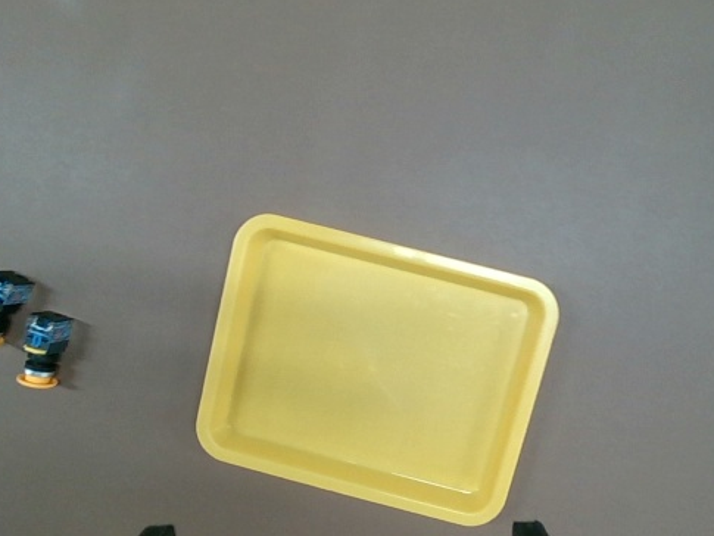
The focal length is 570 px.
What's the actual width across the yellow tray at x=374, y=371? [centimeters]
33.4 centimeters.

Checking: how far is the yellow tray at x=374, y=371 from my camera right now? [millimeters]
606 millimeters.

